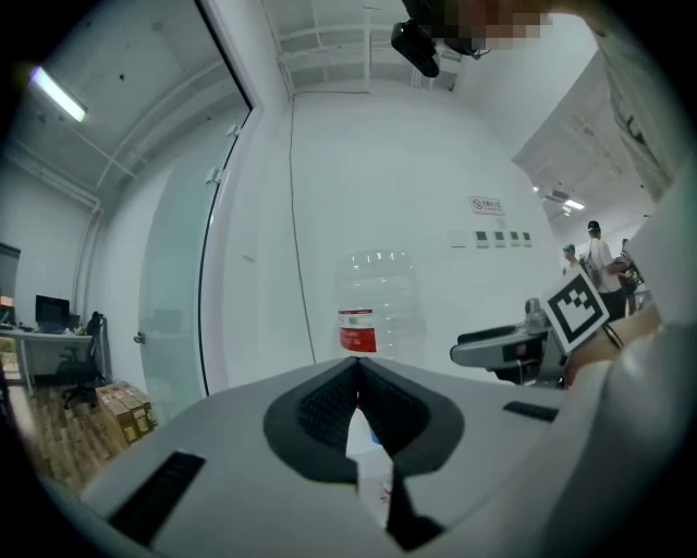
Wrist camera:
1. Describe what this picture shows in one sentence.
A wide fisheye view over a gripper with dark jaws shows a large clear water bottle with a red and white label against a white wall, with a glass door and desk on the left and people in the background on the right.
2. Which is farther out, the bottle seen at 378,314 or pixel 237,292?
pixel 237,292
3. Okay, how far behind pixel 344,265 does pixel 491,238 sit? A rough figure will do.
290mm
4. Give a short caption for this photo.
Gripper facing a large clear water bottle
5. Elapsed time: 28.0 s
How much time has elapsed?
The elapsed time is 28.0 seconds.
